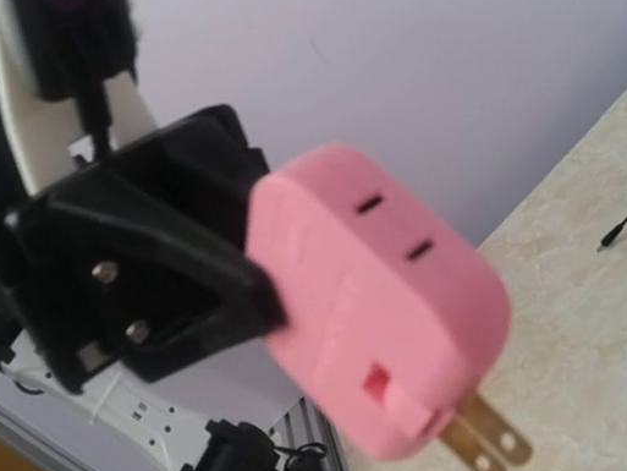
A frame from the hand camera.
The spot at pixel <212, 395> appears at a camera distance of 804 mm.
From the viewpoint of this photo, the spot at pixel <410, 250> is 103 mm away.
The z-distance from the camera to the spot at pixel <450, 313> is 96 mm.
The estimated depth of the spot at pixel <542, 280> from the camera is 592 mm.
